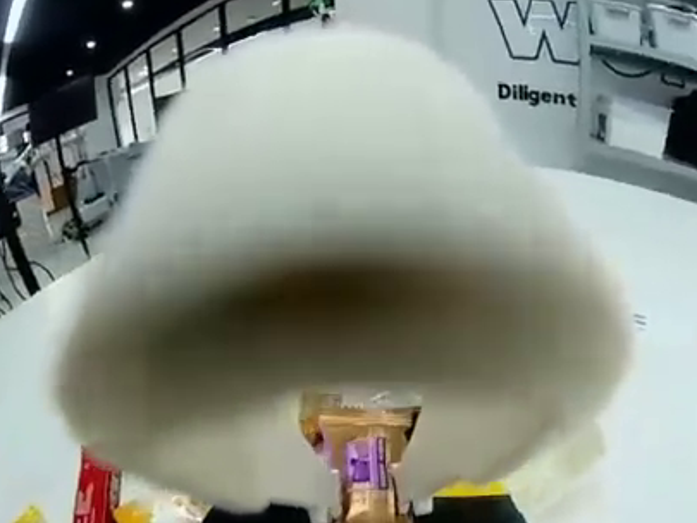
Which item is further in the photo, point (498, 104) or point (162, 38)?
point (162, 38)

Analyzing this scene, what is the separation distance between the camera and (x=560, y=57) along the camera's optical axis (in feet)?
5.687

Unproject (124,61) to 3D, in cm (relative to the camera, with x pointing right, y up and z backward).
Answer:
(-356.0, 328.7, -435.0)

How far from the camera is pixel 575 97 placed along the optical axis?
1791 millimetres

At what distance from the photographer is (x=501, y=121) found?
2142mm

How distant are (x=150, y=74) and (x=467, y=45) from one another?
4448mm

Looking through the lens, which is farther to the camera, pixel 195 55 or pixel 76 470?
pixel 195 55

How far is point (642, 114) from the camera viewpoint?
1.324m

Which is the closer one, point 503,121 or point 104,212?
point 503,121

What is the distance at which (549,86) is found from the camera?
6.109ft

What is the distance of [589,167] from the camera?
64.52 inches

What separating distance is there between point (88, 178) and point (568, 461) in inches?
193.97

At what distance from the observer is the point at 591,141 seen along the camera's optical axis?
4.882 feet

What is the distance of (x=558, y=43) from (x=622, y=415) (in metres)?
2.407

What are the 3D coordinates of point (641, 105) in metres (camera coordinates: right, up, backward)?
(1.544, 0.884, -1.343)

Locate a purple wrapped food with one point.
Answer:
(362, 461)

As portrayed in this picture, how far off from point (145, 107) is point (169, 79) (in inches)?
27.65

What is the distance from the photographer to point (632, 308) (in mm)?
264

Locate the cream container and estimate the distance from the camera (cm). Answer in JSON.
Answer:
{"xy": [560, 458], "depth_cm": 13.8}

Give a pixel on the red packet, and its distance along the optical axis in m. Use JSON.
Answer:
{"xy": [98, 516], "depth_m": 0.123}
